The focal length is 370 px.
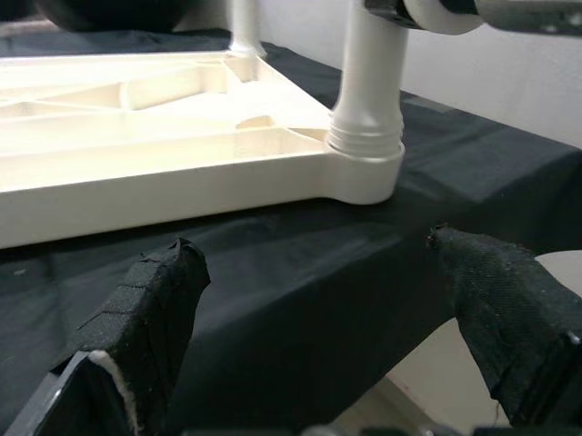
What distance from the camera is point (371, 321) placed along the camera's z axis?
0.231 m

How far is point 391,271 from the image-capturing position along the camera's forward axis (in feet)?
0.746

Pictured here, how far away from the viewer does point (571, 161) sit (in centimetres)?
33.3

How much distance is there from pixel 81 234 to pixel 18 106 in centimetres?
16.4

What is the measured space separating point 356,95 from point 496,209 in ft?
0.484

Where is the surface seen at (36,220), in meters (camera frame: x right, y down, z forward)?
(-0.135, 0.001, 0.191)

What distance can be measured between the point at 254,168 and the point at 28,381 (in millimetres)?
148

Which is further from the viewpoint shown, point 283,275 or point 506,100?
point 506,100

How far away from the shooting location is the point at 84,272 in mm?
190

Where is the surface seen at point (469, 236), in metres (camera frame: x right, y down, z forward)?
(0.045, 0.005, 0.092)

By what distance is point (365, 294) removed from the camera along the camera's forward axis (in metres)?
0.219

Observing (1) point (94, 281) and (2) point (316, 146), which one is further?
(2) point (316, 146)

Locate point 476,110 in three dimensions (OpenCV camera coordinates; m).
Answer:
(0.259, -0.151, 0.507)

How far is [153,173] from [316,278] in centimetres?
10.7

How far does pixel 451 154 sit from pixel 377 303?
18.7 cm

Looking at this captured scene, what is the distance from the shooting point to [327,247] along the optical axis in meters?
0.221

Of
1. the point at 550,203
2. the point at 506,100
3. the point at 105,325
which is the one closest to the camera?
the point at 105,325

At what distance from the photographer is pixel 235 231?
227 millimetres

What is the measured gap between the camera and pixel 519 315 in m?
0.069

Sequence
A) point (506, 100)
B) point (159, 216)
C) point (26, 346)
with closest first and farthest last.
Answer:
1. point (26, 346)
2. point (159, 216)
3. point (506, 100)

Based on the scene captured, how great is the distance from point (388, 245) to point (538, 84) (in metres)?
0.374

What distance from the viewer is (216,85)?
43.2 centimetres

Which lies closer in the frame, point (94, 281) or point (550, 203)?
point (94, 281)
